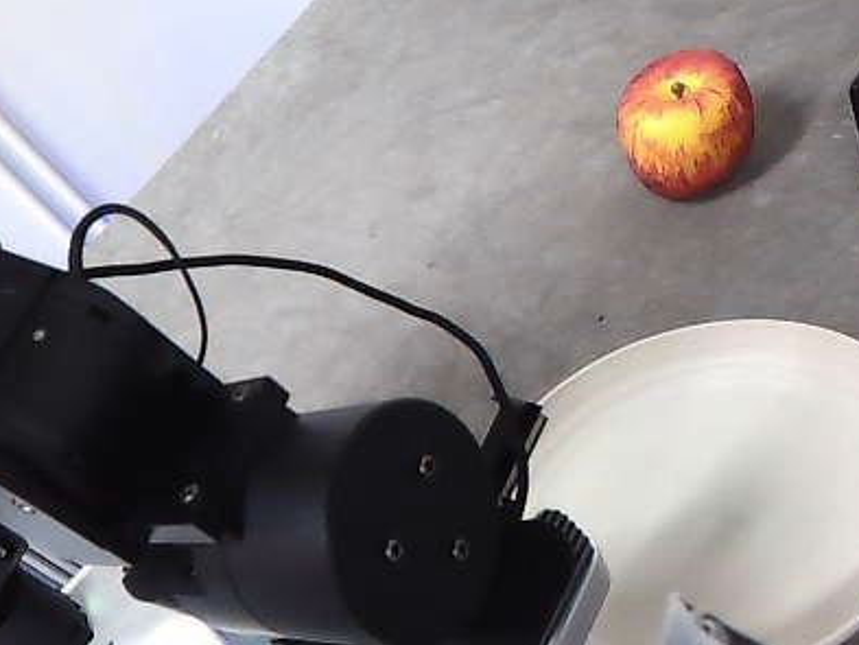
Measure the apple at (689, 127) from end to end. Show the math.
Actual span ≈ 7.7 cm
Edges: (658, 57), (716, 185)
Apparent span = √((716 − 658)² + (185 − 57)²) = 141 px
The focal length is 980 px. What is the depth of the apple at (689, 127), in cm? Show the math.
Distance = focal length × actual span ÷ apparent span = 980 × 7.7 ÷ 141 = 53.5 cm
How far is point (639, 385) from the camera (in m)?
0.506
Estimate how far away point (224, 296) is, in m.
0.769
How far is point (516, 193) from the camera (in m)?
0.645
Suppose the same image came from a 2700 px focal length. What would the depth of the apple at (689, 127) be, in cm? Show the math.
Distance = focal length × actual span ÷ apparent span = 2700 × 7.7 ÷ 141 = 147.4 cm
